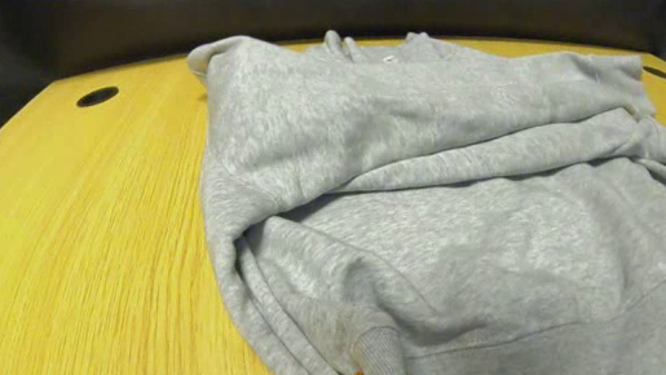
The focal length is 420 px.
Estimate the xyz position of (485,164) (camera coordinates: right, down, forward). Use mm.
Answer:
(91, -17, 237)

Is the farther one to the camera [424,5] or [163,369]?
[424,5]

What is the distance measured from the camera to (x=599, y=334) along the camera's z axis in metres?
0.139

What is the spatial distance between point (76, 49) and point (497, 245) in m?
0.579

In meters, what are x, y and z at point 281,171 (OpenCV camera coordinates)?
(-0.027, -0.010, 0.217)

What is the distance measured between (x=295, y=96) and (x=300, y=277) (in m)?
0.124

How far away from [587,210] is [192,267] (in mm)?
219

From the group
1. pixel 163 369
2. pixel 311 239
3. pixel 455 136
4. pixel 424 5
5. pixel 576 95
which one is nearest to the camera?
pixel 163 369

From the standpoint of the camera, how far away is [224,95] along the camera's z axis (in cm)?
25.4

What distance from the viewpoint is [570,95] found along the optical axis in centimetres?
28.8

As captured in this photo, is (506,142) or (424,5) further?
(424,5)

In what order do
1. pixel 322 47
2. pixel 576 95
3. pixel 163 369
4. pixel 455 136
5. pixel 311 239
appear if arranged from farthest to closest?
pixel 322 47 > pixel 576 95 > pixel 455 136 > pixel 311 239 > pixel 163 369

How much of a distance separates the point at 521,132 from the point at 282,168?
0.165 meters

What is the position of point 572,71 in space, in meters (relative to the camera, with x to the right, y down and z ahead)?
(0.237, -0.140, 0.355)

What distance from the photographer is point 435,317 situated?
15.2cm

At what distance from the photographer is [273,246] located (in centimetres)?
18.8

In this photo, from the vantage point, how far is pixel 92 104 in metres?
0.396

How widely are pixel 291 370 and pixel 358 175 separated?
0.129 meters

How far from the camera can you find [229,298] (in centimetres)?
16.4

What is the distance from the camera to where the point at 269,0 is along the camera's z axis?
0.481 metres

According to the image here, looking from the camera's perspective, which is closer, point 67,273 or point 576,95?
point 67,273

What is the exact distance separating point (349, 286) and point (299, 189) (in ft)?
0.235

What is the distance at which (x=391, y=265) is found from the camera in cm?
17.6
